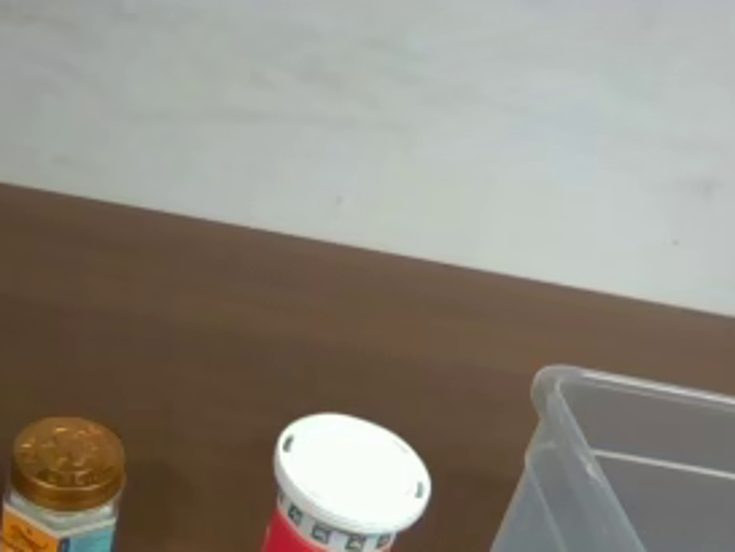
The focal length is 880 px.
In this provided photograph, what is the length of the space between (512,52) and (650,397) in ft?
1.103

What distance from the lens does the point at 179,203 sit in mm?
621

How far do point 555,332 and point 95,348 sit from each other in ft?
1.072

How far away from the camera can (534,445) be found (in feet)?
1.098

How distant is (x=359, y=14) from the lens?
0.585m

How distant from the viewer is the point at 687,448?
357mm

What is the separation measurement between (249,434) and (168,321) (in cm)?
10.3

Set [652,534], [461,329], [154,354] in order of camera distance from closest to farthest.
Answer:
[652,534], [154,354], [461,329]

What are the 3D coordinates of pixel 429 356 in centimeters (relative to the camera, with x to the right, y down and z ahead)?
(3.6, 5.0, 54.1)

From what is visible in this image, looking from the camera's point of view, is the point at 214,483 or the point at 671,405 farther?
the point at 214,483

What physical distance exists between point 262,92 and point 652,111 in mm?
278

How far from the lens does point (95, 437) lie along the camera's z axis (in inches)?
11.62

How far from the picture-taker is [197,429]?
1.343 feet

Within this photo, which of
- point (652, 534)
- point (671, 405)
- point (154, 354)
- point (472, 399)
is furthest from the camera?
point (472, 399)

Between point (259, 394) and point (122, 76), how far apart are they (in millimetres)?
253

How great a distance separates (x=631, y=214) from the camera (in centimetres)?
69.2

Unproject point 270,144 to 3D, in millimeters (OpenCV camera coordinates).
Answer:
(-69, -92, 614)

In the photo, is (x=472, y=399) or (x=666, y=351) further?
(x=666, y=351)

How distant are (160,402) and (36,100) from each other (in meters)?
0.262

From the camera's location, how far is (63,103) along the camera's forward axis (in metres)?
0.573

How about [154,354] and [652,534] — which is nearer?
[652,534]

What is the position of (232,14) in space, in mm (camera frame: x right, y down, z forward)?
(-89, -169, 569)

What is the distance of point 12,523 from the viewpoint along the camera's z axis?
286mm
